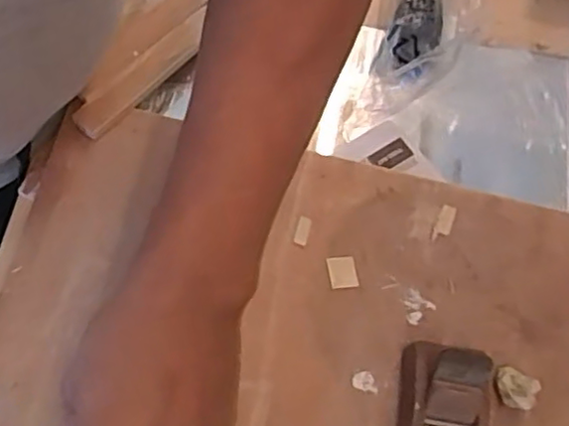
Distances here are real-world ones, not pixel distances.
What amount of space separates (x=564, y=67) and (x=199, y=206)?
0.411 m

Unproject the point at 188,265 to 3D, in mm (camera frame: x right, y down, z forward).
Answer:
(-44, 24, 288)

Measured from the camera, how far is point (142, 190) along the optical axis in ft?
1.542

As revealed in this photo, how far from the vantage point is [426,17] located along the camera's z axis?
21.73 inches

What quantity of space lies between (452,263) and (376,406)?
116 millimetres

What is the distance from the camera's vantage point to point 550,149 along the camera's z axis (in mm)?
557

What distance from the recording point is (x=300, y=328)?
1.479ft

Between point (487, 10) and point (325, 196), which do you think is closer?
point (325, 196)

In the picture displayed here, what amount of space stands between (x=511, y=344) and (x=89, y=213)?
303mm

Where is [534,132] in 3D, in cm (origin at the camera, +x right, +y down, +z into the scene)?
(18.8, -6.1, 56.1)

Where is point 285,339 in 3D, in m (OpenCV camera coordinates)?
(-0.001, 0.086, 0.445)

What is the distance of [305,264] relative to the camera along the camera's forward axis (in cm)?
46.9

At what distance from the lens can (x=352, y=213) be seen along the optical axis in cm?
49.1

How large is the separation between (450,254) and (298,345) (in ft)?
0.417

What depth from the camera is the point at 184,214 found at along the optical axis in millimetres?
295

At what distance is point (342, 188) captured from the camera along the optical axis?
496mm

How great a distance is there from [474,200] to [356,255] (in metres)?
0.097

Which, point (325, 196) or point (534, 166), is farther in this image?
point (534, 166)

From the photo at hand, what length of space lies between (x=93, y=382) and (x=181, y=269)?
0.065 m

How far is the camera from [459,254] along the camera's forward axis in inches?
19.19
